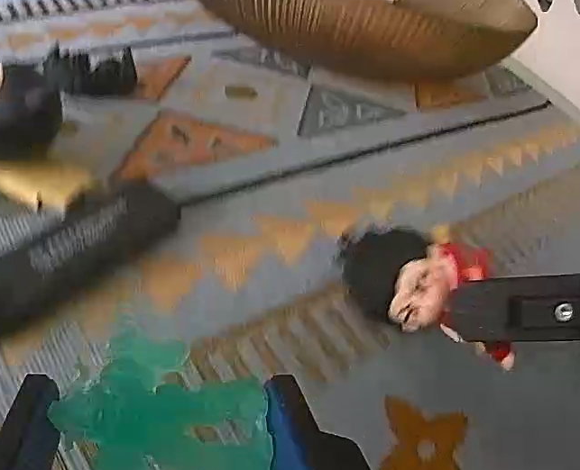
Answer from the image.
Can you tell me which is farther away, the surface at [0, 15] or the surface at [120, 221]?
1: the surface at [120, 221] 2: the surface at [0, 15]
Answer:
2
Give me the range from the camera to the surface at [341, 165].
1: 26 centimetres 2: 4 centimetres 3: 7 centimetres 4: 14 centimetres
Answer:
1
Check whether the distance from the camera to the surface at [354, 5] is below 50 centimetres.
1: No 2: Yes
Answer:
2
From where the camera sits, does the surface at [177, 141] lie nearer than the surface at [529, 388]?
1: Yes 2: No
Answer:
2
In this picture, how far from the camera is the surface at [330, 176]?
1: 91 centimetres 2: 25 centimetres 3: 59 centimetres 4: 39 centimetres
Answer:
2
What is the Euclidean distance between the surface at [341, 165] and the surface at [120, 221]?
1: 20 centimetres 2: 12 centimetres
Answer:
2
